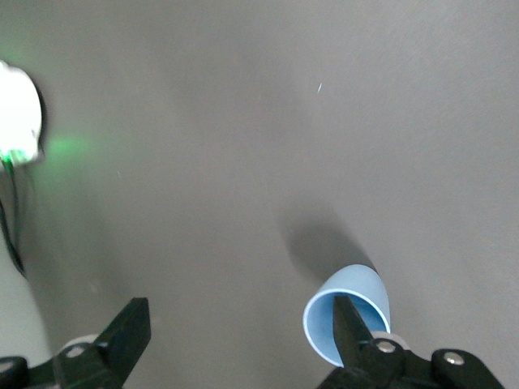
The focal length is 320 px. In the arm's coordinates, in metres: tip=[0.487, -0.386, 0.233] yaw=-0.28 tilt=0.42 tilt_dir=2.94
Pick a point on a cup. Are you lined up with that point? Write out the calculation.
Cup: pixel (358, 281)
Going straight down, the gripper lands at: (332, 226)
Offset right in the image: about 0.041 m
Offset up in the image: about -0.033 m
Image right, in the arm's axes = (cos(yaw), sin(yaw)) = (cos(-0.28), sin(-0.28)) = (0.961, -0.276)
Image up, in the arm's axes = (-sin(yaw), cos(yaw)) = (0.276, 0.961)
Move = offset right * image right + offset up * image up = 0.041 * (0.961, -0.276) + (-0.033) * (0.276, 0.961) = (0.030, -0.043) m
Target = tip + move = (0.487, -0.386) + (0.030, -0.043) = (0.517, -0.429) m
Length of the move = sqrt(0.030^2 + (-0.043)^2) = 0.052 m
Lined up (within 0.02 m)? 0.052 >= 0.02, so no
